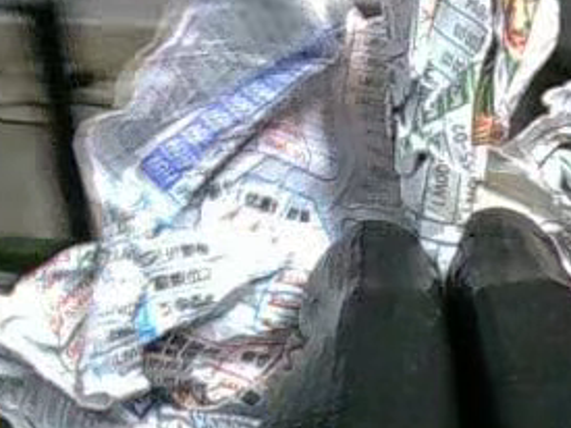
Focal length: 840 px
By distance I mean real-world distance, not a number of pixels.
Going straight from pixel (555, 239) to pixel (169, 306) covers 5.4 centimetres.
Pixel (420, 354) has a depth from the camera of 6.6 centimetres.
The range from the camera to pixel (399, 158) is 9.7 centimetres.
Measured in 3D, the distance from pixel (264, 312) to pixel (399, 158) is 3.2 centimetres.
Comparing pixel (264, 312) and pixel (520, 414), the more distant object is pixel (264, 312).
